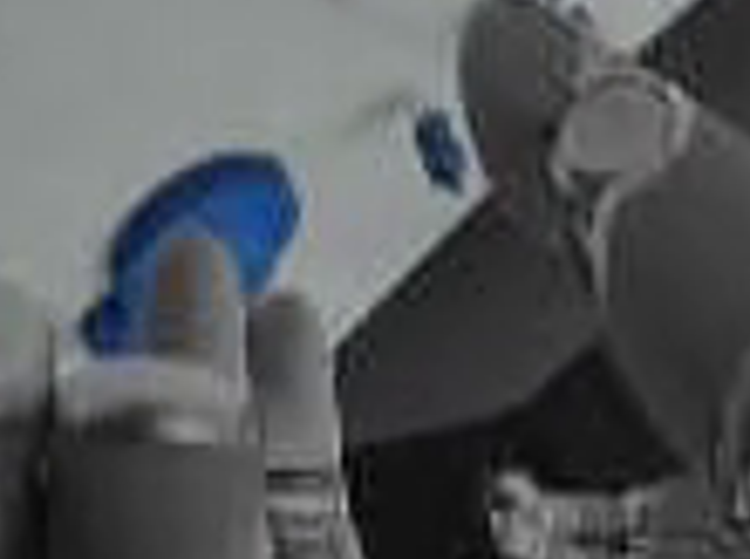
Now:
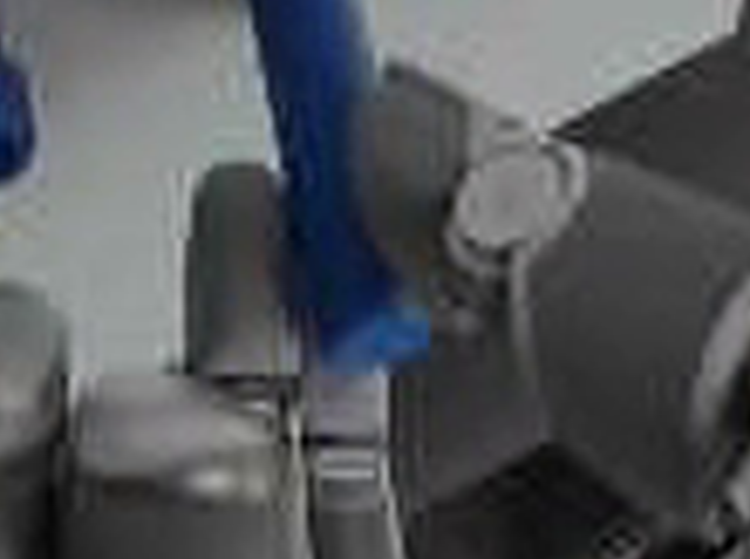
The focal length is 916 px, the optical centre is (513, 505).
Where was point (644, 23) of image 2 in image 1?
out of view
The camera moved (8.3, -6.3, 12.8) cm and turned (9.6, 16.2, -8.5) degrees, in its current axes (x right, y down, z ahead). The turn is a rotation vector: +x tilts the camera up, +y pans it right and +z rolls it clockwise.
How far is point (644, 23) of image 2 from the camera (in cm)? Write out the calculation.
Same point in image 1: out of view, so can't triangulate
Depth by eye: about 20.3 cm
